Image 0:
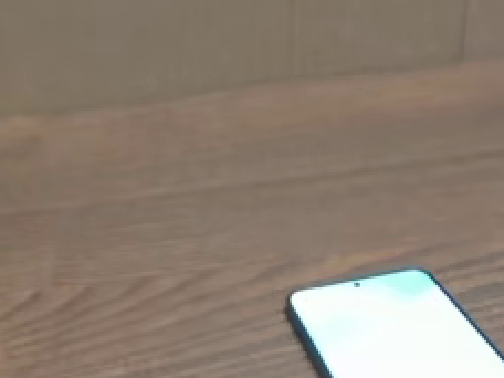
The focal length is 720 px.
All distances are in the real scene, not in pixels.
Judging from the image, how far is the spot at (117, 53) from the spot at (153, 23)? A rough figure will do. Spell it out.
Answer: thirty-nine millimetres
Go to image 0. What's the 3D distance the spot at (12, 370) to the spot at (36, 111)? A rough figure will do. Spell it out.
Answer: three hundred thirteen millimetres
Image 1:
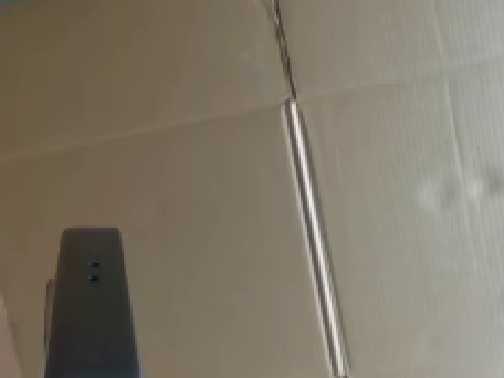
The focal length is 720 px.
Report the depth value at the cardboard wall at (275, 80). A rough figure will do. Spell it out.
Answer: nine hundred forty-nine millimetres
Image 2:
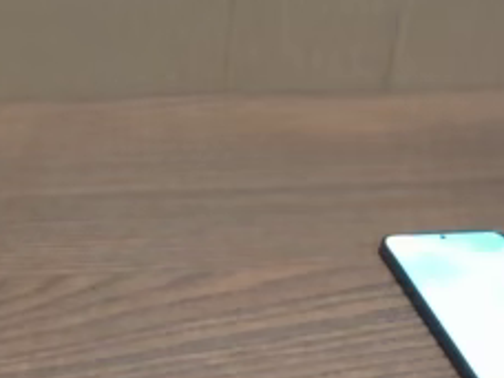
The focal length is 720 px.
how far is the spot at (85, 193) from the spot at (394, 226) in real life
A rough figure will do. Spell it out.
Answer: one hundred ninety-eight millimetres
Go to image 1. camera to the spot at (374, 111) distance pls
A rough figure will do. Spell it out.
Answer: nine hundred sixty-four millimetres
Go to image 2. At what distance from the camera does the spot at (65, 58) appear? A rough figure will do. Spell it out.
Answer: five hundred ninety-two millimetres
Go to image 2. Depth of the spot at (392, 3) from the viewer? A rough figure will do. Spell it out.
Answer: six hundred forty-six millimetres
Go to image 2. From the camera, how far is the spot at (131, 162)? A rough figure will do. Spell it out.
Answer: five hundred fifteen millimetres
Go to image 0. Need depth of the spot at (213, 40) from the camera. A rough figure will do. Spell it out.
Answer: six hundred eight millimetres
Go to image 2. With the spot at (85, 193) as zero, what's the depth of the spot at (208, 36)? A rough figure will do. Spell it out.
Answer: one hundred forty-six millimetres
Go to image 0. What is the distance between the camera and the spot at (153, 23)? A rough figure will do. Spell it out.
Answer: five hundred eighty-nine millimetres
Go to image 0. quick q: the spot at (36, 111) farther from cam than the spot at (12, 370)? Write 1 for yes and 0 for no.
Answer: 1
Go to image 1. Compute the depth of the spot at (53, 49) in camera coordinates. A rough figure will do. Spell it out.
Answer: nine hundred twenty-four millimetres
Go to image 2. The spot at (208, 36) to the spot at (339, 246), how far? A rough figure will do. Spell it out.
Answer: two hundred forty-nine millimetres
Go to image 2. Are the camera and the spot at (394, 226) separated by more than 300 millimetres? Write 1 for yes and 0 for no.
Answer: 1
